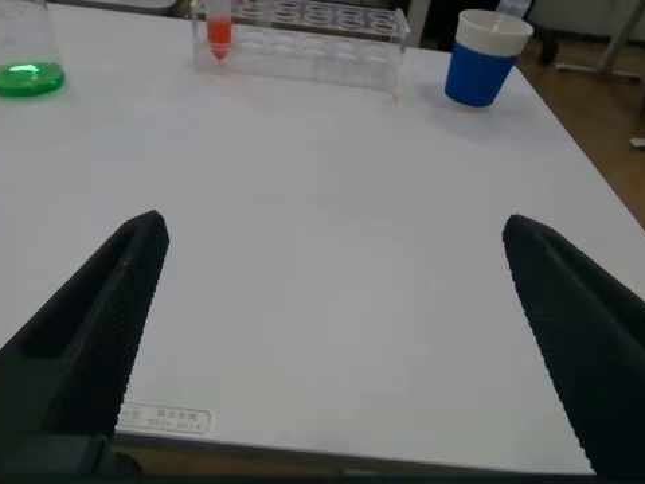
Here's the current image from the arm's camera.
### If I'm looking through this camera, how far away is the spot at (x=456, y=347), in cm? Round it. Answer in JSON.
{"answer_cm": 27}

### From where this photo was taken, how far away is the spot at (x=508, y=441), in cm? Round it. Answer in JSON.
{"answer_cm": 23}

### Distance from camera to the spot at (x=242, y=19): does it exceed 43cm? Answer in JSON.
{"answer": true}

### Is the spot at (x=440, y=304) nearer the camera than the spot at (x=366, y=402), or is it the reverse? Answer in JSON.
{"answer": "spot at (x=366, y=402)"}

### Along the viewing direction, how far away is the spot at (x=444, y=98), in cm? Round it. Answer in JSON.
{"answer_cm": 53}

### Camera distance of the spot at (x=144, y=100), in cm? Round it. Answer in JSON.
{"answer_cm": 44}

